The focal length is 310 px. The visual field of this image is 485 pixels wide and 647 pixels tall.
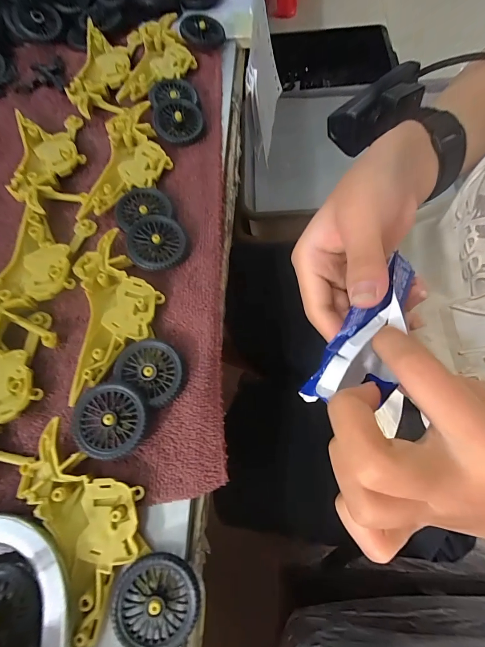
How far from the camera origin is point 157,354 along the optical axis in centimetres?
17.7

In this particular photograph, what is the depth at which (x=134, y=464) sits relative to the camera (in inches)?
6.37

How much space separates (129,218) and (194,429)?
144mm

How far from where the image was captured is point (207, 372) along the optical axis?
0.180 m

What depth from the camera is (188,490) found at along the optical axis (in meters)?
0.156

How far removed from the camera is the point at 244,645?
739 mm

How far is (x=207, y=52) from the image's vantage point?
28.2 centimetres

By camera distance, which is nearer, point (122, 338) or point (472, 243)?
point (122, 338)

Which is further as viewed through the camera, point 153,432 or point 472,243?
point 472,243

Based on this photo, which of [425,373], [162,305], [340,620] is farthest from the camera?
[340,620]

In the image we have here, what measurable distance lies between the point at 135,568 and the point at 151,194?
0.215 metres

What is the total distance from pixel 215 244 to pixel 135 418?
0.393ft

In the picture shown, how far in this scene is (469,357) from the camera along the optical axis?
0.616 feet

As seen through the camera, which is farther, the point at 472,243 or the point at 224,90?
the point at 224,90

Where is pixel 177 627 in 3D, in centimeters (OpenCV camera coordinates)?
(-2.9, 13.5, 13.4)

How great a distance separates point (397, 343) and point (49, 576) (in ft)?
0.594

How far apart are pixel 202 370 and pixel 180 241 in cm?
8.5

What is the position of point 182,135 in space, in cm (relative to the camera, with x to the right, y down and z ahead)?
(-4.6, -14.3, 24.4)

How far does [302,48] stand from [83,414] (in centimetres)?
124.2

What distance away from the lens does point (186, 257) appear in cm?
20.4

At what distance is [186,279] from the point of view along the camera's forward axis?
199mm

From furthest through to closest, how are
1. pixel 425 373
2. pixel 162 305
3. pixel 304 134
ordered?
pixel 304 134 → pixel 162 305 → pixel 425 373

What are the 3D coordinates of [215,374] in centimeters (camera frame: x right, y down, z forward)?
(-1.6, 3.0, 18.2)
